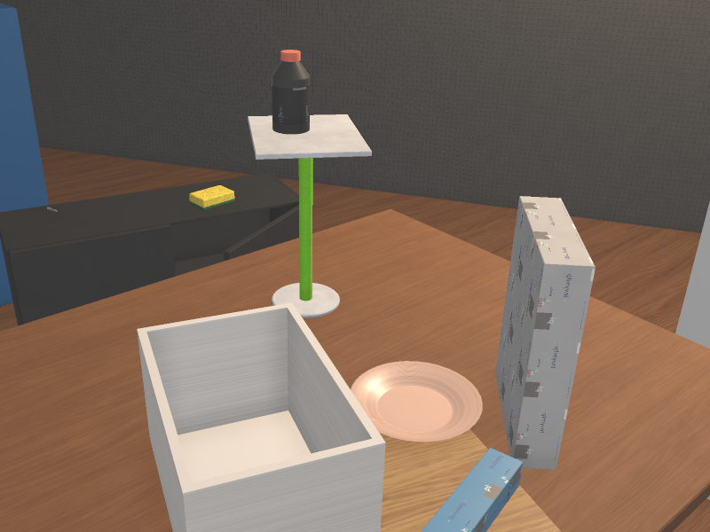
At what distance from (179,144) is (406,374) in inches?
121.14

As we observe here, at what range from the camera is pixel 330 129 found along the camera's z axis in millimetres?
1213

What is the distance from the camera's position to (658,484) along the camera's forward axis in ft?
3.08

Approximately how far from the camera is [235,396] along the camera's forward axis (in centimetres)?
100.1

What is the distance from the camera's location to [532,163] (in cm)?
343.3

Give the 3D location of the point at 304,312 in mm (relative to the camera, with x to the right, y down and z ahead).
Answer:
(-87, 81, 1284)

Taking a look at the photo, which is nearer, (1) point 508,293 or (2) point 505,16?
(1) point 508,293

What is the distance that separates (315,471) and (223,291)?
2.267ft

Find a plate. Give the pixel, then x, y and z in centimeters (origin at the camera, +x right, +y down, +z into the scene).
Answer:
(418, 401), at (9.2, 19.6, 107.3)

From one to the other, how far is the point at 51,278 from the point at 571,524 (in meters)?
1.19

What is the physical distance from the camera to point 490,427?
40.57 inches

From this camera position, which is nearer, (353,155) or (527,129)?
(353,155)

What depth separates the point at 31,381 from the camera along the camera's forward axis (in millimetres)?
1095

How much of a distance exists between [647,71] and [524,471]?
263.4cm

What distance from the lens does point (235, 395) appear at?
1.00m

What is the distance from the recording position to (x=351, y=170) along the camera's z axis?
12.149 ft

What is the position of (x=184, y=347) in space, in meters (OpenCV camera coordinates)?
(-0.216, 0.103, 0.938)

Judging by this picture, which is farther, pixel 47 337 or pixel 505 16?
pixel 505 16
